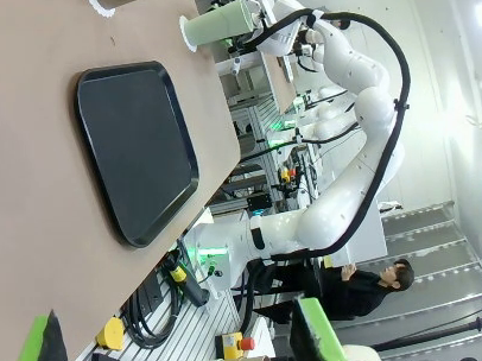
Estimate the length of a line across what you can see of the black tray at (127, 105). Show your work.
Actual span: about 26.3 cm
Edges: (114, 67), (164, 226)
Span in pixels = sqrt((164 - 114)^2 + (226 - 67)^2) = 167 px
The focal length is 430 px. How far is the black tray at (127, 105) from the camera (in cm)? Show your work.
Distance from the camera = focal length * actual span / span in pixels = 430 * 26.3 / 167 = 67.7 cm
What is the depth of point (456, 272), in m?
3.927
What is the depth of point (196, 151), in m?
0.916
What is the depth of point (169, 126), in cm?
80.4
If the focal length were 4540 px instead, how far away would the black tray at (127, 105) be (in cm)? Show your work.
Distance from the camera = focal length * actual span / span in pixels = 4540 * 26.3 / 167 = 715.0 cm
